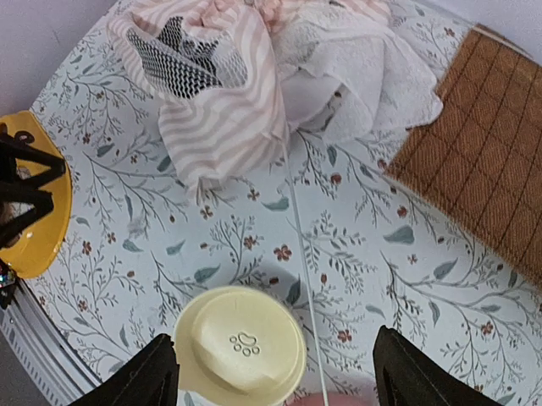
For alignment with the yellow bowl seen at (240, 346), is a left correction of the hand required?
Yes.
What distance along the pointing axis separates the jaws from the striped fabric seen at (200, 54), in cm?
24.8cm.
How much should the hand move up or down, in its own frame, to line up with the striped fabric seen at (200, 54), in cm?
11.2cm up.
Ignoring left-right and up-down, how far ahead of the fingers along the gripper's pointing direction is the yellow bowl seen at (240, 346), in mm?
112mm.
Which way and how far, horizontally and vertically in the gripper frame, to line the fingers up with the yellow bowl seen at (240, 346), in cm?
3.3cm left; 15.2cm down.
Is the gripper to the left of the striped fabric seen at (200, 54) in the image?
No.
